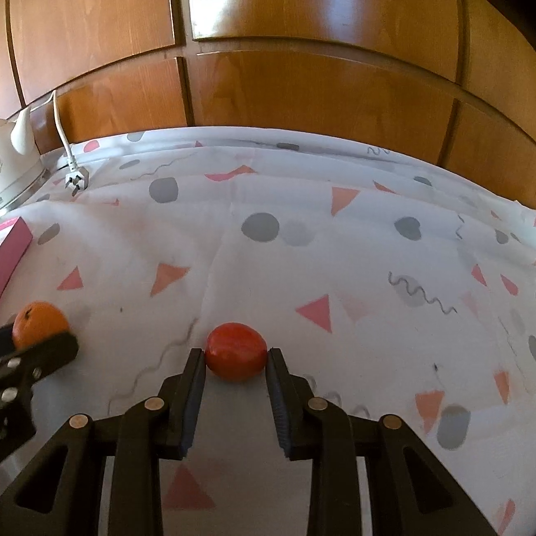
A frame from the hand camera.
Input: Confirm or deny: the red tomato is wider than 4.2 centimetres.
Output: no
